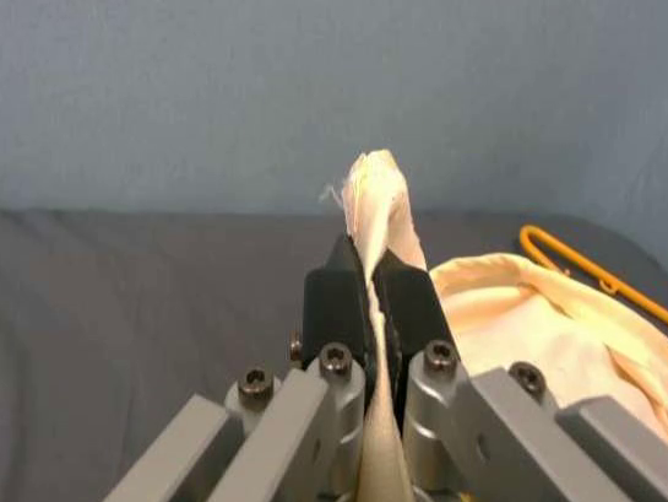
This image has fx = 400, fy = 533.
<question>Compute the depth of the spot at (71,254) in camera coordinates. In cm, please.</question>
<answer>~35.7 cm</answer>
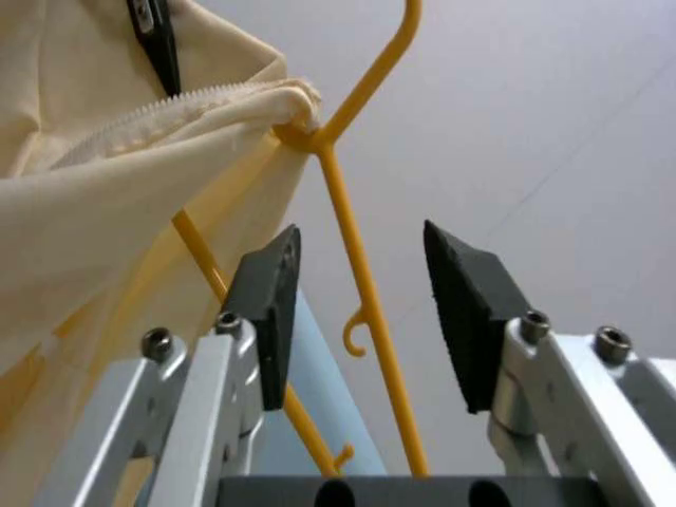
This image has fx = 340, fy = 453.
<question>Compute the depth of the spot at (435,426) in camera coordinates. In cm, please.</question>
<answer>~65.7 cm</answer>
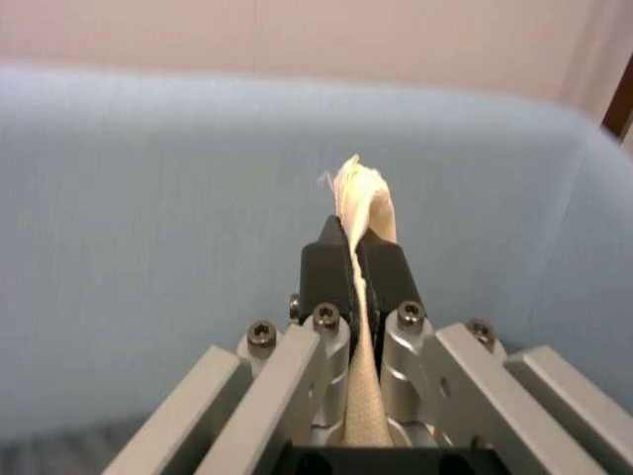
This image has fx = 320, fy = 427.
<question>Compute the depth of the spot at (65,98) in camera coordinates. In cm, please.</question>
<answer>~32.1 cm</answer>
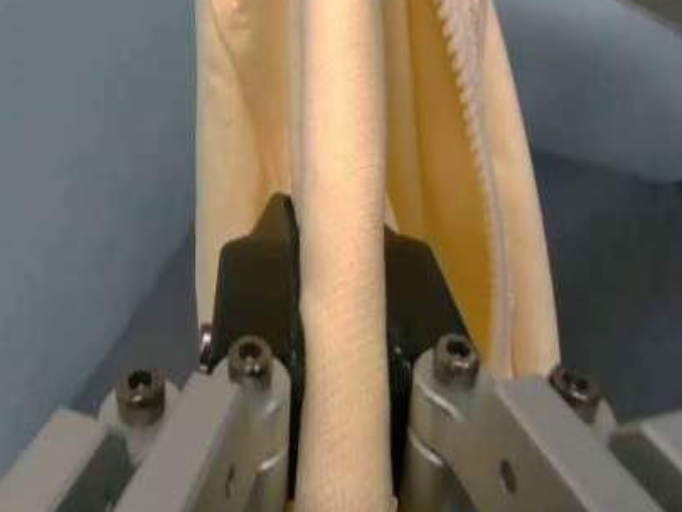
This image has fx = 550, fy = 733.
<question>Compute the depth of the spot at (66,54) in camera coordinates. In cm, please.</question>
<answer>~50.8 cm</answer>
